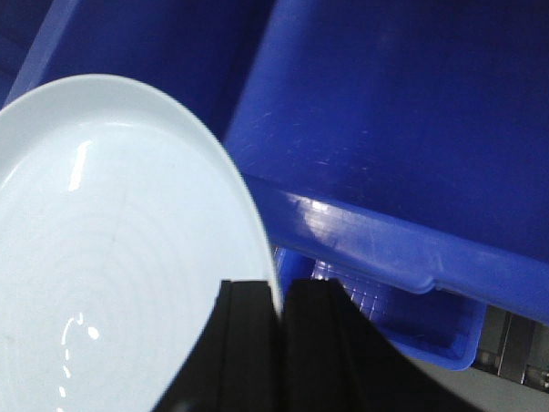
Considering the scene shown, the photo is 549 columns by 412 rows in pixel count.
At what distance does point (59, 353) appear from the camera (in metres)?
0.16

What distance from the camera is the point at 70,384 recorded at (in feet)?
0.51

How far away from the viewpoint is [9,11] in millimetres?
333

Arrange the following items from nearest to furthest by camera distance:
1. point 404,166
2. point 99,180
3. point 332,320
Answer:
point 332,320
point 99,180
point 404,166

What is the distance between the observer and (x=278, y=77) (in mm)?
427

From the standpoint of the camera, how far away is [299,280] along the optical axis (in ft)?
0.37

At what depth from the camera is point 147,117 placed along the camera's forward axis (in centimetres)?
15.4

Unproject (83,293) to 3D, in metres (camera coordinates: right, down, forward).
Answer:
(-0.066, 0.030, 0.158)

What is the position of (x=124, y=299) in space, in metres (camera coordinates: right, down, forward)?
(-0.049, 0.031, 0.151)

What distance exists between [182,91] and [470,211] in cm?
24.6

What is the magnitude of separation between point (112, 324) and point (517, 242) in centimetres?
28.2

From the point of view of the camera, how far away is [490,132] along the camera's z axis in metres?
0.35

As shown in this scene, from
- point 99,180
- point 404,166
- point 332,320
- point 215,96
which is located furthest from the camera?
point 215,96

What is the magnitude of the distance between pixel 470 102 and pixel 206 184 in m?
0.29

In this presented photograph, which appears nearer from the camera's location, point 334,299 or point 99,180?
point 334,299

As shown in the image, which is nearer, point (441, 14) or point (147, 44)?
point (147, 44)

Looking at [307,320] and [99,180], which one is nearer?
[307,320]

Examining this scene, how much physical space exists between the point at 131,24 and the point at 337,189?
0.20 meters

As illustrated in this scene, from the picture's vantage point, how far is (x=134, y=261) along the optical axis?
0.15 m

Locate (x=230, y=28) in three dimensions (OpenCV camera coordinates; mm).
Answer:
(-40, -164, 413)

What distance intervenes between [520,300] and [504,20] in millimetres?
303

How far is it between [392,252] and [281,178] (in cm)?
22.6

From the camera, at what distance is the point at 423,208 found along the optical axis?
1.138 feet
